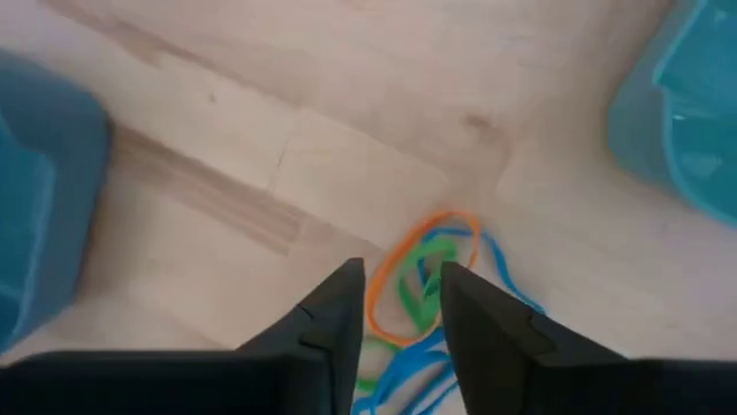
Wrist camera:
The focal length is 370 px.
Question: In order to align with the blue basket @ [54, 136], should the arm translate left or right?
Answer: left

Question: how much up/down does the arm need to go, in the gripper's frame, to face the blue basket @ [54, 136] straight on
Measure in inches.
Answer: 1.2 inches up

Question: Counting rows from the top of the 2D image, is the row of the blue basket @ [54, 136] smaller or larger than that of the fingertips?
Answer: smaller

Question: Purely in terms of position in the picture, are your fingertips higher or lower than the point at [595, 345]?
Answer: higher

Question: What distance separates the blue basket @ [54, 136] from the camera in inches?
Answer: 5.9 inches

